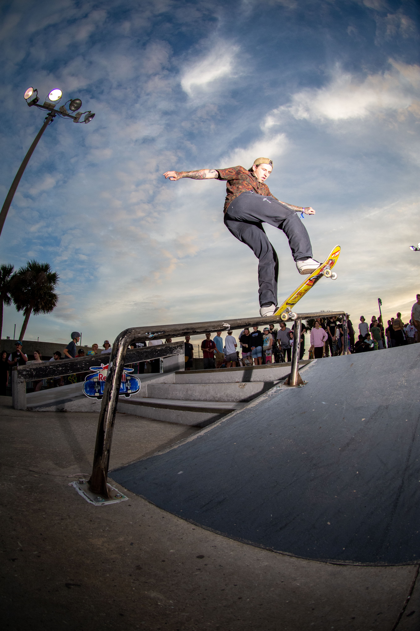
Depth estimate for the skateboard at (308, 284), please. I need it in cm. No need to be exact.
366
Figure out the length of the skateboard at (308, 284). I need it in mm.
760
